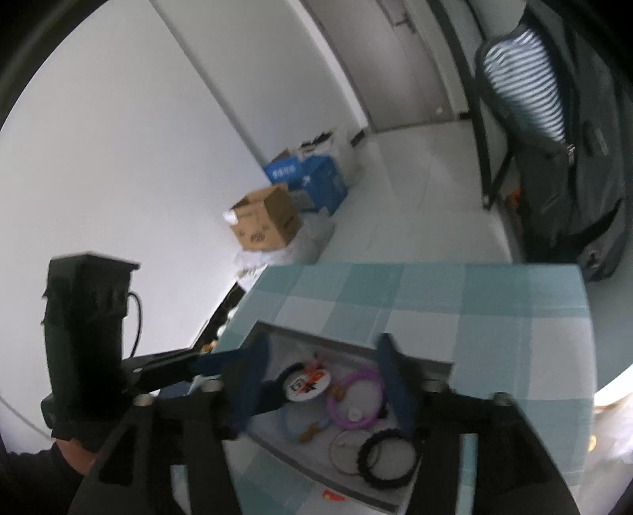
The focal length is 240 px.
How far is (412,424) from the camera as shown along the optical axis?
63mm

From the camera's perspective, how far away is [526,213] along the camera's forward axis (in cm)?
26.0

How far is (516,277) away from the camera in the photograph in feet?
0.62

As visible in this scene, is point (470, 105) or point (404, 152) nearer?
point (470, 105)

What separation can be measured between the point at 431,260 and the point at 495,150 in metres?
0.57

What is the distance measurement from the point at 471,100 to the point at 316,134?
4.172 feet

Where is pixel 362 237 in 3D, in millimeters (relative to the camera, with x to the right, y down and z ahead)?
(169, -160, 1046)

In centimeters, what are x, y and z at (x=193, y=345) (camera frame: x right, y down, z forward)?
(-59.0, 32.1, 96.0)

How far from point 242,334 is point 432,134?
6.581ft

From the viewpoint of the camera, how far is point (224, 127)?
976 mm

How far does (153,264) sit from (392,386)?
40.28 inches

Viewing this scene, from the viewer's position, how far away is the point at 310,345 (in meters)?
0.21

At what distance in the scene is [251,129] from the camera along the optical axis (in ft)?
3.77

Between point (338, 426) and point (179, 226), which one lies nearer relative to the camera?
point (338, 426)

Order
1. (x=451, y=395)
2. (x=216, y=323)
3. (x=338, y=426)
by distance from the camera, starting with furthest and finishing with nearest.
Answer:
(x=216, y=323) → (x=338, y=426) → (x=451, y=395)

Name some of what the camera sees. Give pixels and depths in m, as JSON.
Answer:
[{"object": "badge", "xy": [308, 382], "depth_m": 0.196}, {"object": "box", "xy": [346, 348], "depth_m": 0.173}]

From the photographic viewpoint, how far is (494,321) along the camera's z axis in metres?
0.18

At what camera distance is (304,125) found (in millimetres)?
1470
